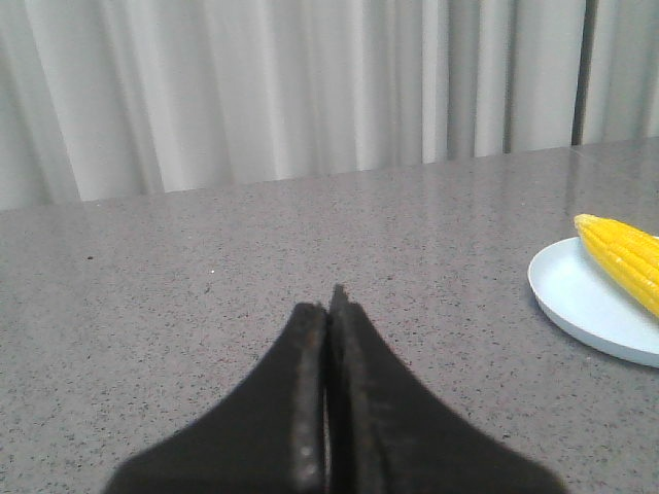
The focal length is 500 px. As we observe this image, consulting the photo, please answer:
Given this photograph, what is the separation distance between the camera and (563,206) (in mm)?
613

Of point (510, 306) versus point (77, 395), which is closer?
point (77, 395)

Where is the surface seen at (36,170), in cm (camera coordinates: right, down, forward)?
(-45.4, -8.3, 78.6)

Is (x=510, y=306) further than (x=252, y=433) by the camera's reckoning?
Yes

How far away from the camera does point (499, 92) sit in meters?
0.788

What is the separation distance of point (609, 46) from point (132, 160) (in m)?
0.748

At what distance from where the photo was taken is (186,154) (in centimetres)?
77.3

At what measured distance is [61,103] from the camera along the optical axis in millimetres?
720

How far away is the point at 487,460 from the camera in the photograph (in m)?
0.062

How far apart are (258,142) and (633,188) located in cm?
52.1

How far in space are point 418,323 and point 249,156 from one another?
0.467 metres

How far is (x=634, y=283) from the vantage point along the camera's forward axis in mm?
395

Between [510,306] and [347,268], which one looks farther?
[347,268]

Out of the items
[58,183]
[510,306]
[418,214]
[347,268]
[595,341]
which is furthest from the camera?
[58,183]

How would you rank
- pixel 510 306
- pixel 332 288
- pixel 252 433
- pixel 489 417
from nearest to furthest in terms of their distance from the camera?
pixel 252 433 → pixel 489 417 → pixel 510 306 → pixel 332 288

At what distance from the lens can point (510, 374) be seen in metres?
0.360

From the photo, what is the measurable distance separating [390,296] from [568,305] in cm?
14.8

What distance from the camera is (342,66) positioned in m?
0.752

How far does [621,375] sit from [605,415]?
43mm

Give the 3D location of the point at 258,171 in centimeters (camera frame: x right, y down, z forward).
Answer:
(-11.4, -8.4, 80.5)

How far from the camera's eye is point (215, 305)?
477 mm

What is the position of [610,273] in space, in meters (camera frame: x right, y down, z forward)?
(0.235, 0.041, 0.427)

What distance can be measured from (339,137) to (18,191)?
50.1 centimetres
